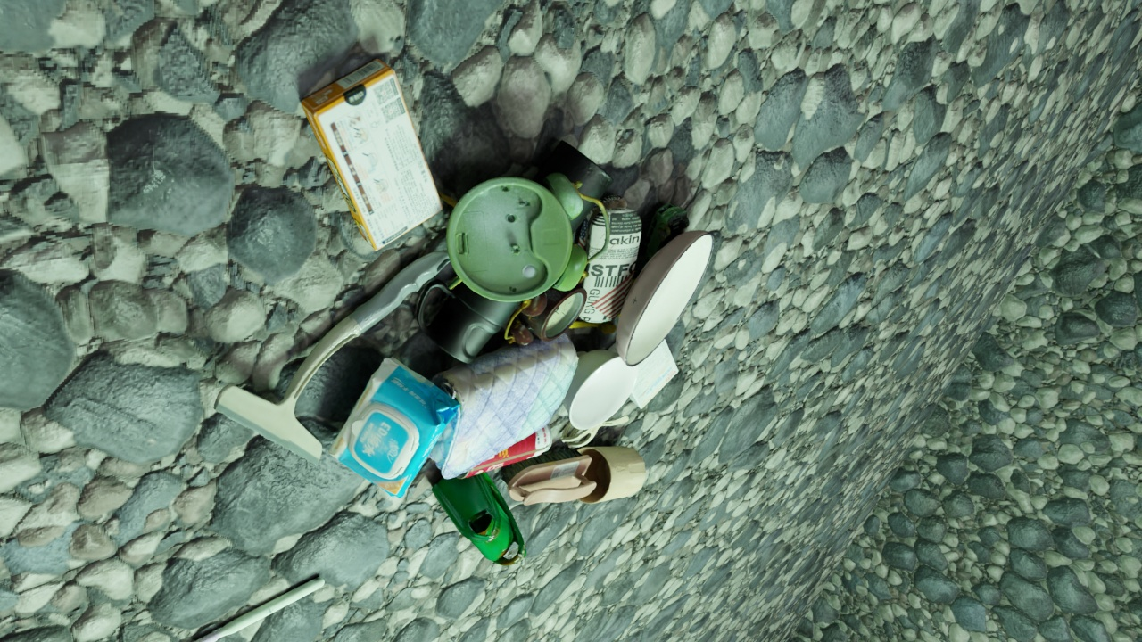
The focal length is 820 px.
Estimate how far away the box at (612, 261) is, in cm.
96.8
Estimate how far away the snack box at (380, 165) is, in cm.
69.3
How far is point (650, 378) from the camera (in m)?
1.176
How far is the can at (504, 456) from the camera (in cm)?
101.9
